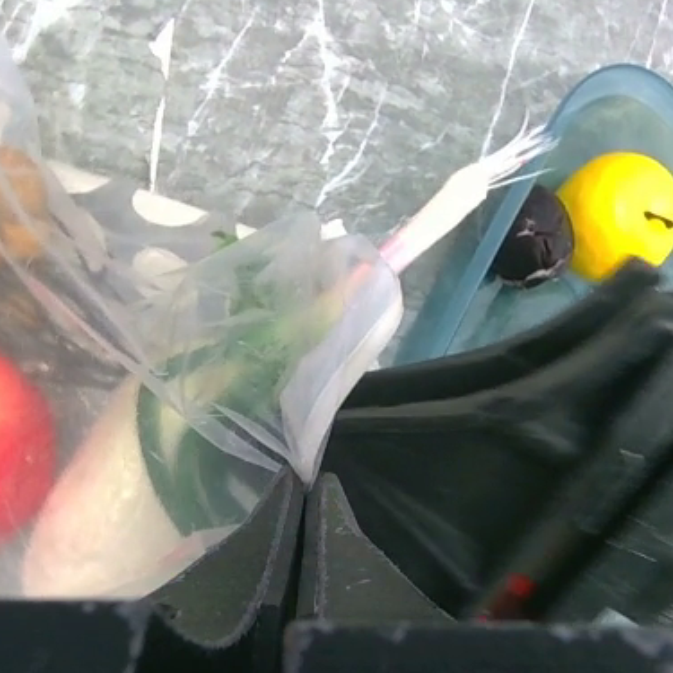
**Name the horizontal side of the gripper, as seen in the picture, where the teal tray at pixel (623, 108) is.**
right

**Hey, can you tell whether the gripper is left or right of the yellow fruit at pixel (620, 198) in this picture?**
left

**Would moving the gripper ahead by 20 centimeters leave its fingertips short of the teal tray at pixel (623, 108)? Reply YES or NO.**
YES

